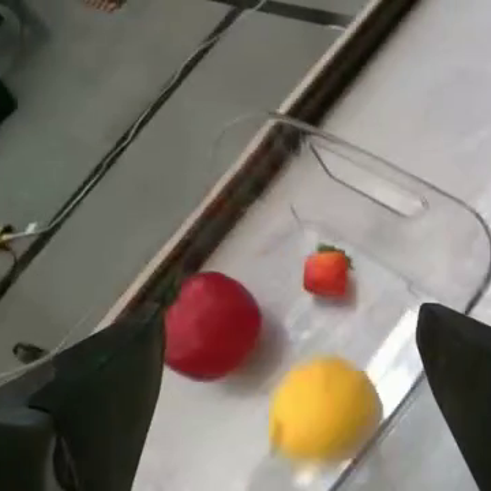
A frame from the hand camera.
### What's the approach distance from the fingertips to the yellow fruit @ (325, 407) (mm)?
107 millimetres.

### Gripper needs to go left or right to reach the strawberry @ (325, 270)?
Right.

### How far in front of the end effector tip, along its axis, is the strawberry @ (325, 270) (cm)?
18.7 centimetres.

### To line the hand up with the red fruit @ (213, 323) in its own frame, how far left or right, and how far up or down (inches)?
1.4 inches to the left and 3.5 inches down.

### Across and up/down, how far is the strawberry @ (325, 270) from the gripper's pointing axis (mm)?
41 millimetres to the right and 63 millimetres down.

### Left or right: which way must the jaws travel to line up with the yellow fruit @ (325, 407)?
Right.

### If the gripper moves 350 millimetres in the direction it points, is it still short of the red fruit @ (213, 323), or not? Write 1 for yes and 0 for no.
0

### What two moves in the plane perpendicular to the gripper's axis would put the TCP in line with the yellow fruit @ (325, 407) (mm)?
31 millimetres to the right and 113 millimetres down.

